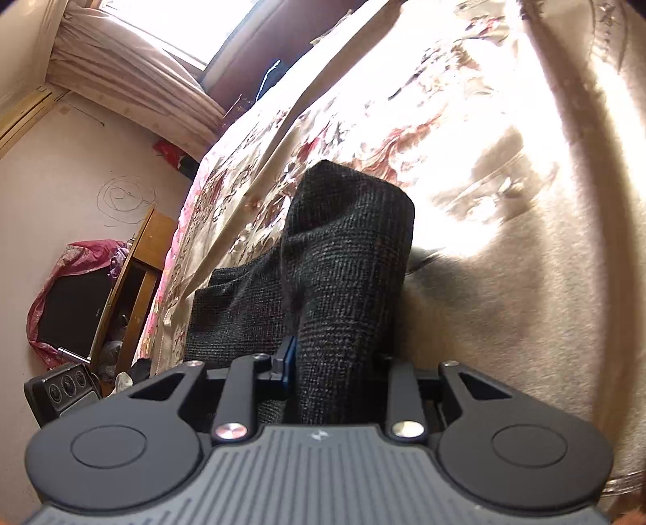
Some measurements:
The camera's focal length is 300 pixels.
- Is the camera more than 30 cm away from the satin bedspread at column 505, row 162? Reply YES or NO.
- NO
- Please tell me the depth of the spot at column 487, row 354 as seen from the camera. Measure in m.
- 0.120 m
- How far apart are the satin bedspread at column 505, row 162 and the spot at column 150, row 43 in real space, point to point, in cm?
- 261.4 cm
